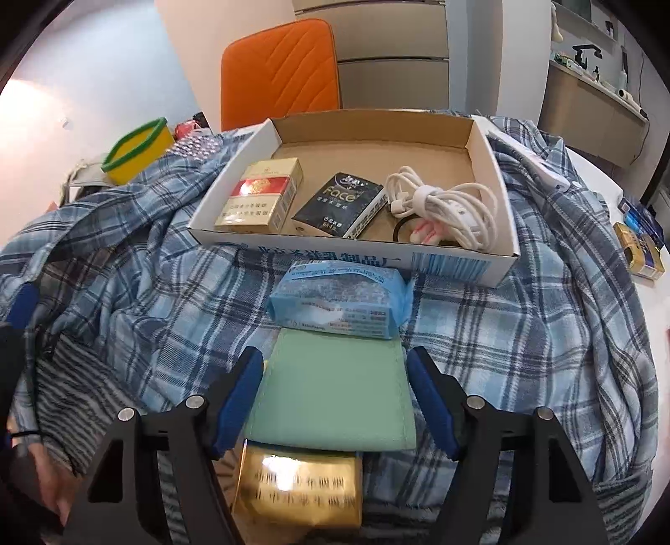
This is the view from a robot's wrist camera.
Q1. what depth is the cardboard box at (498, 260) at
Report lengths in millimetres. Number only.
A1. 129

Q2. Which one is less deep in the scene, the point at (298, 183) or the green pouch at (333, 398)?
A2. green pouch at (333, 398)

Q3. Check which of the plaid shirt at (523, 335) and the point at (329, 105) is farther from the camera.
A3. point at (329, 105)

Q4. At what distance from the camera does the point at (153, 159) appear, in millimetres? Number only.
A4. 303

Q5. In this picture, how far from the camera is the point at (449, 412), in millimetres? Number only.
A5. 70

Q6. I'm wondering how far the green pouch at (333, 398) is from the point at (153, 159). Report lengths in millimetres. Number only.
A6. 433

